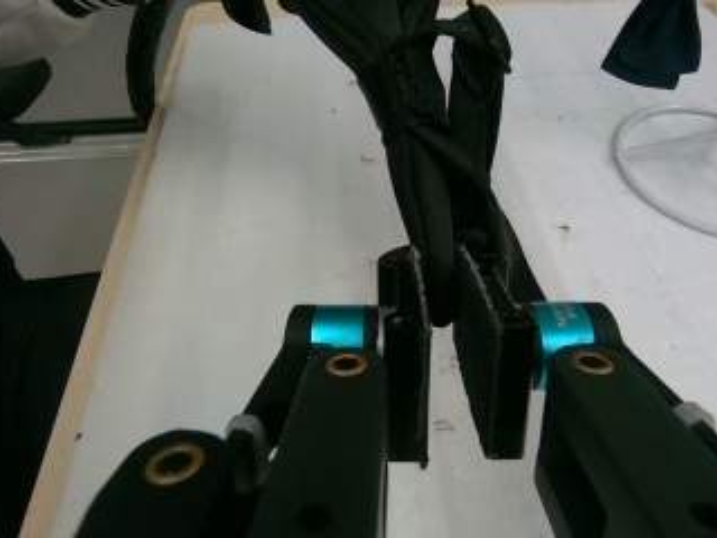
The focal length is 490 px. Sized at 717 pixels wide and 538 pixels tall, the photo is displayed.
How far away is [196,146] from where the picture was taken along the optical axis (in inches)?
13.90

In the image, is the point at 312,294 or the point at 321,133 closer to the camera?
the point at 312,294

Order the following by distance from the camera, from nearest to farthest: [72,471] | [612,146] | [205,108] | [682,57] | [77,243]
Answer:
[72,471], [682,57], [612,146], [205,108], [77,243]

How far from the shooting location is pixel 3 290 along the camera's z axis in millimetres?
481

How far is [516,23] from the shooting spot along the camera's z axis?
0.458m

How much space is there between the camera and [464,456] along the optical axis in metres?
0.207

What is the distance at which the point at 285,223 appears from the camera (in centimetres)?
30.1

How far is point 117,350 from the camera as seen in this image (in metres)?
0.251

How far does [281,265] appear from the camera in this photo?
0.280 meters

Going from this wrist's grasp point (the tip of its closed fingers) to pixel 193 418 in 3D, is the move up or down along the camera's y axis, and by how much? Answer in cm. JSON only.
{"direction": "down", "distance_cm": 6.1}

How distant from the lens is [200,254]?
0.944ft

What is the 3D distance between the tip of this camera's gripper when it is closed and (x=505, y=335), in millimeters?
36

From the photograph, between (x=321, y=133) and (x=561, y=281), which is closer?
(x=561, y=281)

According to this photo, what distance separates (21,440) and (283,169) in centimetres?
27.1

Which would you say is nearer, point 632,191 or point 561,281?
point 561,281

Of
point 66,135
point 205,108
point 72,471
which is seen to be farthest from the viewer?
point 66,135

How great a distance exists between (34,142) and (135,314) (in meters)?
1.368

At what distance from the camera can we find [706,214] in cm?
28.9

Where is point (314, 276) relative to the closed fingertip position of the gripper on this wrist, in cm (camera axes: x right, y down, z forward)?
(-3.9, -0.2, 16.1)

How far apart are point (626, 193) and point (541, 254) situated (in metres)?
0.084

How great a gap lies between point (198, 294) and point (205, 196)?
0.261 feet

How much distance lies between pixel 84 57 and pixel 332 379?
1.950m

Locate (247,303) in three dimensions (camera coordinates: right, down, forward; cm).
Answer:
(-5.9, 1.9, 26.4)

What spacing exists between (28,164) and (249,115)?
1.242 m

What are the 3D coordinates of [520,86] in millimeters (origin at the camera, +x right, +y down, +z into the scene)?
(132, -148, 386)

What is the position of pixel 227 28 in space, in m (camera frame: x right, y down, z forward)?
(-0.123, -0.228, 0.467)

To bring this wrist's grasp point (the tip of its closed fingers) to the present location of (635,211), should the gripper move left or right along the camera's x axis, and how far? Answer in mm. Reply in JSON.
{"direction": "right", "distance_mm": 158}
